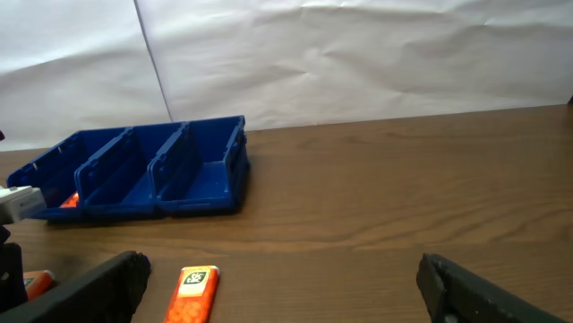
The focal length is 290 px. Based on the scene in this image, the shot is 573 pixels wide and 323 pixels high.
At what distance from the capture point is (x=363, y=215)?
365mm

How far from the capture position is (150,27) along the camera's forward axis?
1.743 feet

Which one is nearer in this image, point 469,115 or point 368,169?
point 368,169

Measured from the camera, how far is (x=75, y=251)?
0.36 m

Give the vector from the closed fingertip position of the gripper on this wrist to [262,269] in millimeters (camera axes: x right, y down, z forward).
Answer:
(-24, 81, 211)

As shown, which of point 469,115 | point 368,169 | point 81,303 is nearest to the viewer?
point 81,303

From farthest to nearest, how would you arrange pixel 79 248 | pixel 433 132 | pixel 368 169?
pixel 433 132
pixel 368 169
pixel 79 248

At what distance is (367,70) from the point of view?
0.56 metres

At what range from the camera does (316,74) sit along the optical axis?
1.839 feet

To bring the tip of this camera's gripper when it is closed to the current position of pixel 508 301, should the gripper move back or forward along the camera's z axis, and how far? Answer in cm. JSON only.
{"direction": "back", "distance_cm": 3.5}

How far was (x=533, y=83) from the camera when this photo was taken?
0.57 meters

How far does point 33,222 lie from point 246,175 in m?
0.32

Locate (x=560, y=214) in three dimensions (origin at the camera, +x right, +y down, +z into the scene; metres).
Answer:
(0.313, 0.057, 0.330)

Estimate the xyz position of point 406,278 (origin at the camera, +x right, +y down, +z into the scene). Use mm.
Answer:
(118, 110, 281)

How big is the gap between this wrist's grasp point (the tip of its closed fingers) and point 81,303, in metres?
0.06

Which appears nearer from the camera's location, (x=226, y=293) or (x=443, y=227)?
(x=226, y=293)

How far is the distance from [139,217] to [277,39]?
1.233 ft

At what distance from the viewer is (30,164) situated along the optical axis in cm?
40.9

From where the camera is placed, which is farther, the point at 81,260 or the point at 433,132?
the point at 433,132

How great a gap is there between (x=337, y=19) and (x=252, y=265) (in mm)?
432

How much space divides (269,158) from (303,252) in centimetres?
22.6

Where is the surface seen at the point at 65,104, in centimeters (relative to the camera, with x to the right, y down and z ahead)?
(-46.5, -12.7, 61.8)

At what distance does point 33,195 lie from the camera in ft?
1.00

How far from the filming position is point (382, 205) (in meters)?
0.38

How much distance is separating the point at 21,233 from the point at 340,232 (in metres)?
0.44

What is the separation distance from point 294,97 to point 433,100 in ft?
0.92

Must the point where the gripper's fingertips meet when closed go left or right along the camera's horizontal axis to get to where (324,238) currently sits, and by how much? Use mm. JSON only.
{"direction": "right", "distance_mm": 46}
